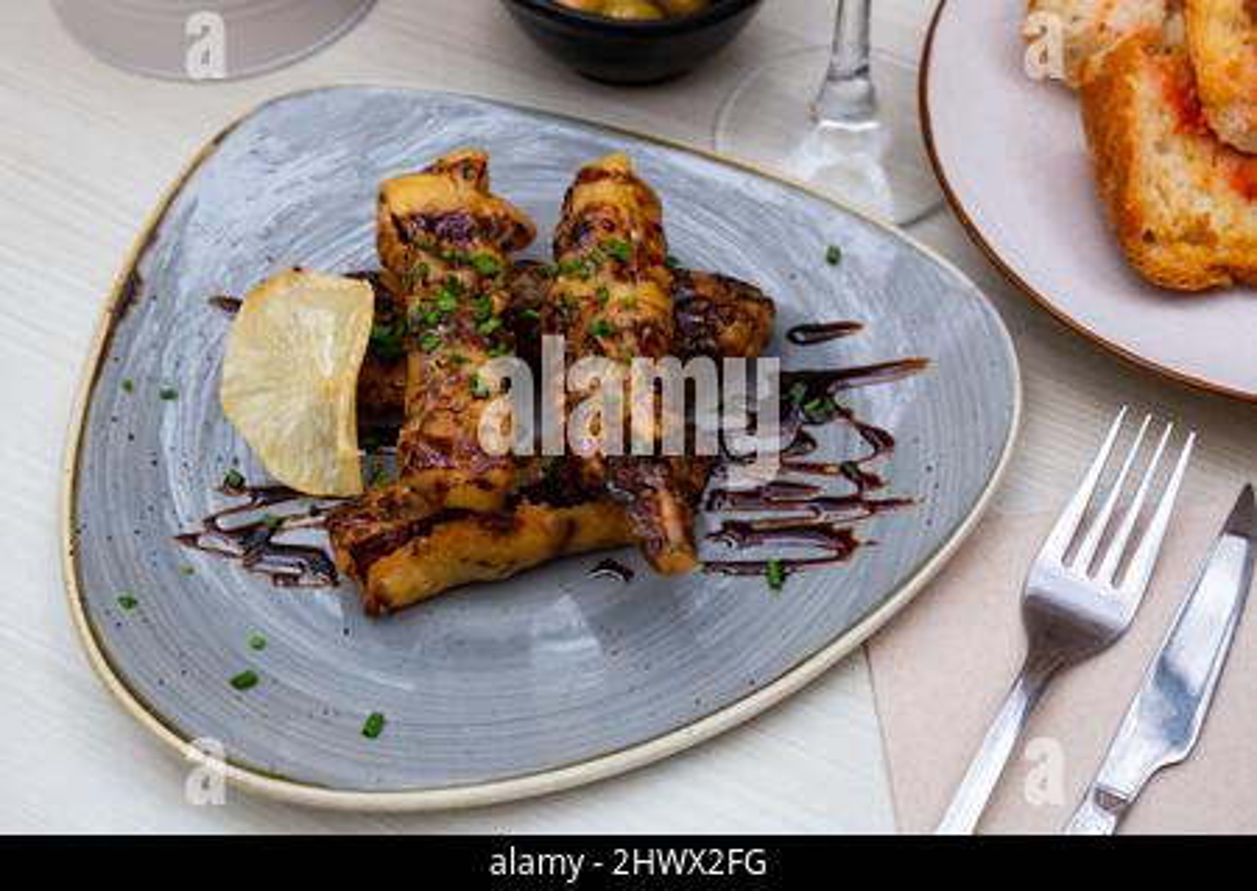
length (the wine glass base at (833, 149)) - 0.073 m.
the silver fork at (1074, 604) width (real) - 0.029 m.
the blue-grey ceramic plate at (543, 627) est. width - 0.257 m.
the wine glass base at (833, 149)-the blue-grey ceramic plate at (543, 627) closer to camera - The blue-grey ceramic plate.
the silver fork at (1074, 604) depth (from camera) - 0.638 m.
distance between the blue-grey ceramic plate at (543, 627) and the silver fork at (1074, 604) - 0.142 m.
